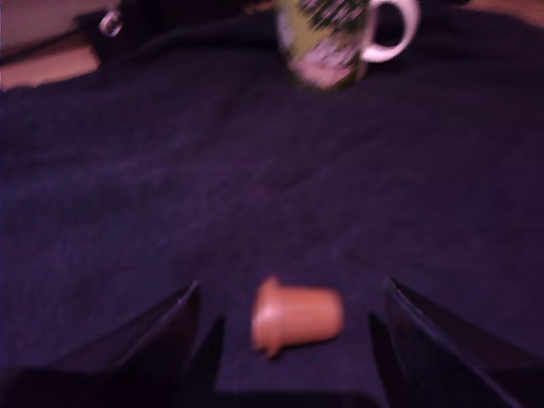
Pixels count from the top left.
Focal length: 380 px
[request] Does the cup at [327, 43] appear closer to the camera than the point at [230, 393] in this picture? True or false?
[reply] False
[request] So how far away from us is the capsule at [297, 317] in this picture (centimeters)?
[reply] It's 15.4 cm away.
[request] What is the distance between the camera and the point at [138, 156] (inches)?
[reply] Around 10.3 in.
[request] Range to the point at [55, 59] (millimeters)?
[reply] Roughly 409 mm from the viewpoint.
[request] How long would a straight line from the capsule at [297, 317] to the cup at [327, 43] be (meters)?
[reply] About 0.214 m.
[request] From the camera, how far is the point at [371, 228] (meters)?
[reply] 0.207 m from the camera.
